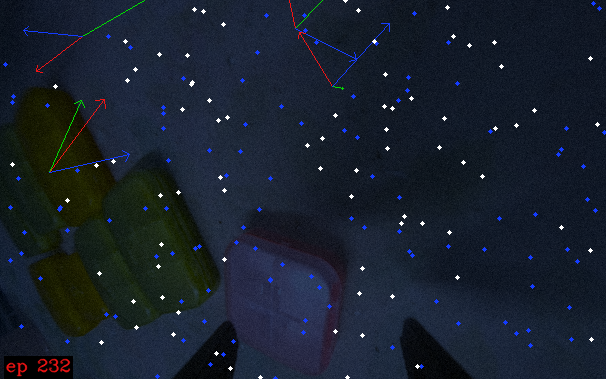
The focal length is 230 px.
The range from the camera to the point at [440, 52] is 8.6 cm.
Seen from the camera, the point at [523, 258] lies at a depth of 8.9 cm.
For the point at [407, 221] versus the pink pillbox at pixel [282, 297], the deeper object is the pink pillbox at pixel [282, 297].
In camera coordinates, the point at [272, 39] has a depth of 11.4 cm.
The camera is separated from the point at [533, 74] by 7.6 cm.
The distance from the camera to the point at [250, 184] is 14.0 cm.
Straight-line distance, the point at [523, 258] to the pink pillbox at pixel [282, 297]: 11.2 cm.
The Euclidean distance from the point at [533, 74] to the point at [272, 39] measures 10.5 cm.
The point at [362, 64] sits 9.9 cm from the camera.
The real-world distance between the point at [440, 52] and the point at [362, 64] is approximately 2.9 cm.
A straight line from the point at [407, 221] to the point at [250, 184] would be 8.9 cm long.
